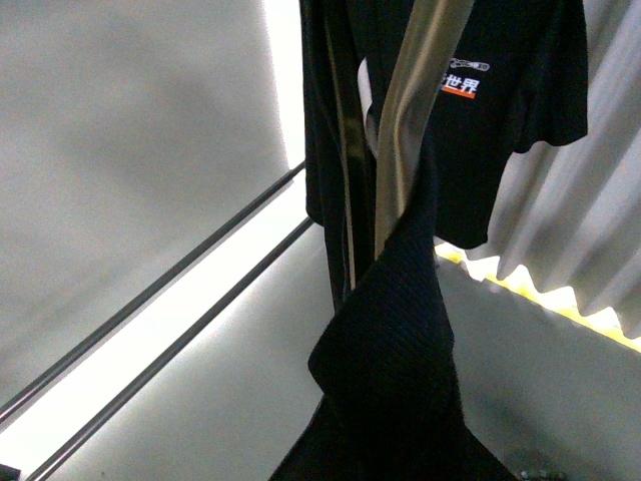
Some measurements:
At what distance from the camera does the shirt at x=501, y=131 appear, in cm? That's 75.4 cm.
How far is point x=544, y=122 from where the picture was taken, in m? That's 0.746 m.
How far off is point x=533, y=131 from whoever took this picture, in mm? Depth: 754 mm.
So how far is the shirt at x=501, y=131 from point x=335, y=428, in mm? About 810 mm apart.
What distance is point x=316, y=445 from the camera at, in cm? 6.1 cm or so.
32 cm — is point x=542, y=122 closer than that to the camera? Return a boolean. False
